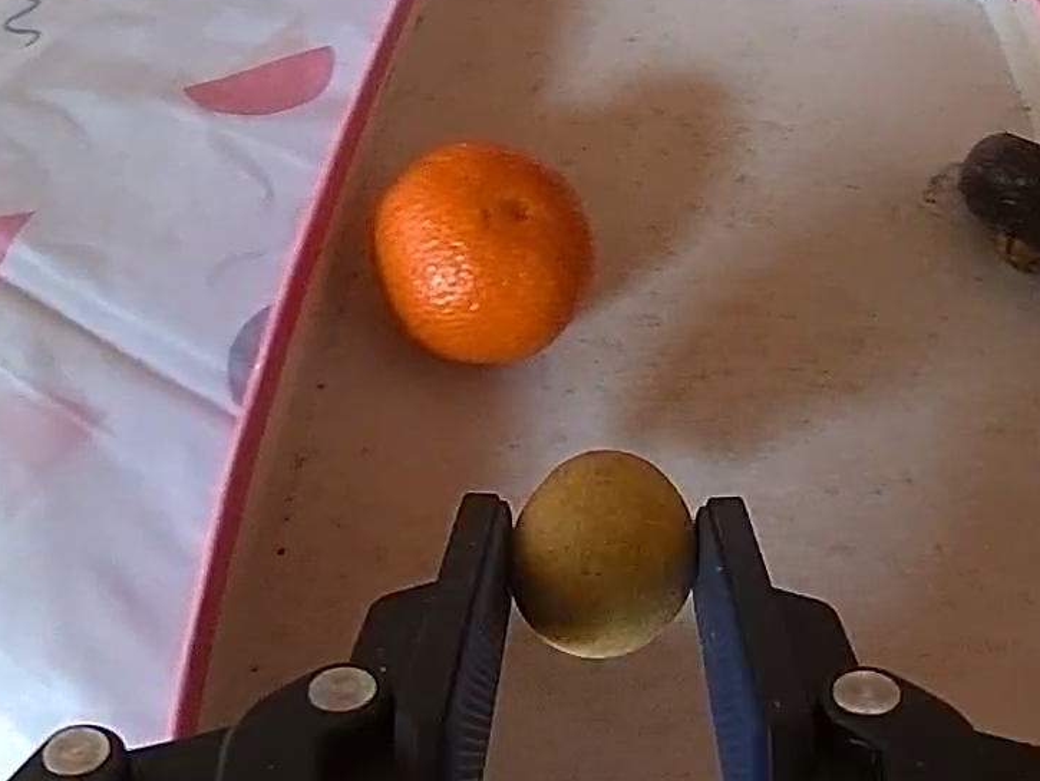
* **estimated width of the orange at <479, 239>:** 0.037 m
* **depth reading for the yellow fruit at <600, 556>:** 0.102 m
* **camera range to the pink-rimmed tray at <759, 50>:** 0.237 m
